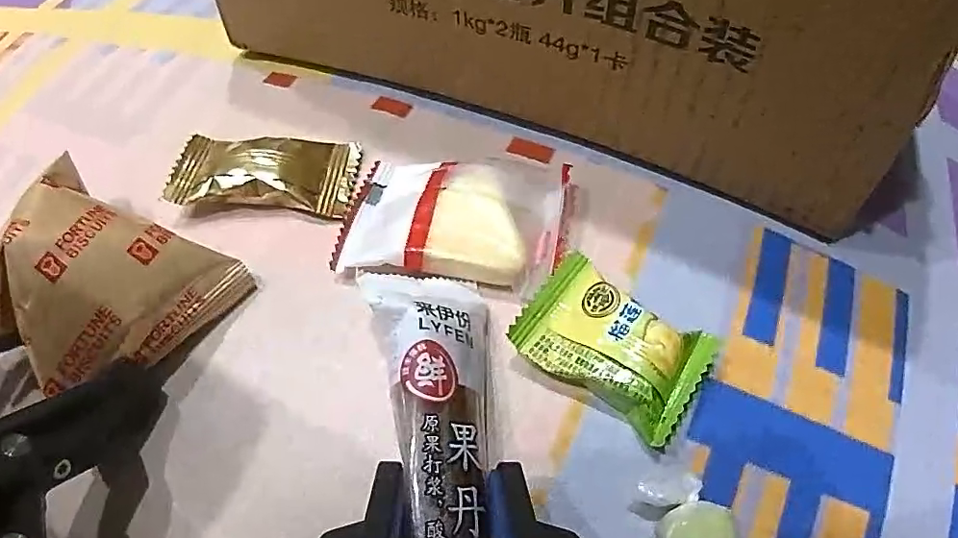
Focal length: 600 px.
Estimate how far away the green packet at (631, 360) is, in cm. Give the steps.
Actual size ≈ 4.5 cm
Edge pixels: (533, 298), (693, 400)
Apparent size = sqrt((693 - 533)^2 + (400 - 298)^2) = 190 px
Distance = focal length * actual size / apparent size = 600 * 4.5 / 190 = 14.2 cm
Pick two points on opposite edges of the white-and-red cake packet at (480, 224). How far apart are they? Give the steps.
Actual size ≈ 6.2 cm
Edge pixels: (347, 214), (567, 231)
Apparent size = sqrt((567 - 347)^2 + (231 - 214)^2) = 221 px
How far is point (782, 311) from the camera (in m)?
0.145
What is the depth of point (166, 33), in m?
0.232
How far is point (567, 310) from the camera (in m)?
0.139
